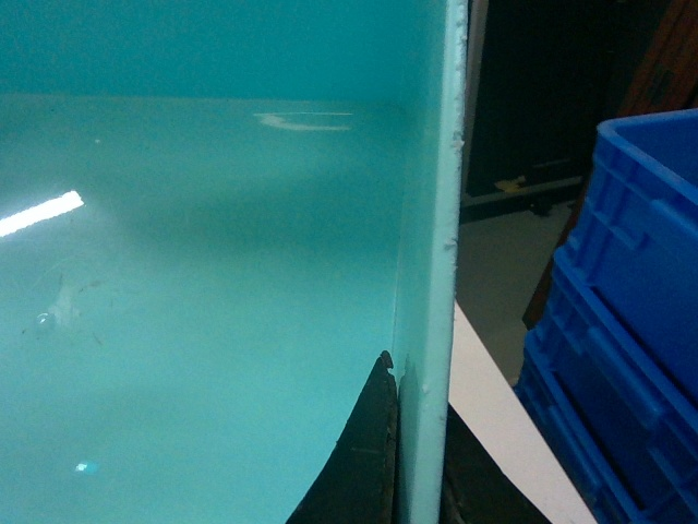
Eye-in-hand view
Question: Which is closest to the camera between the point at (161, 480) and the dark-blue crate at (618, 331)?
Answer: point at (161, 480)

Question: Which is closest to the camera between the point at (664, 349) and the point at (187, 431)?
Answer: point at (187, 431)

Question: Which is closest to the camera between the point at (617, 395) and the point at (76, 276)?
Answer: point at (76, 276)

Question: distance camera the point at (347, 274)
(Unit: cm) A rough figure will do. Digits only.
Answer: 17

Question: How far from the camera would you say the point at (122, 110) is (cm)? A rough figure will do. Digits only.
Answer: 20

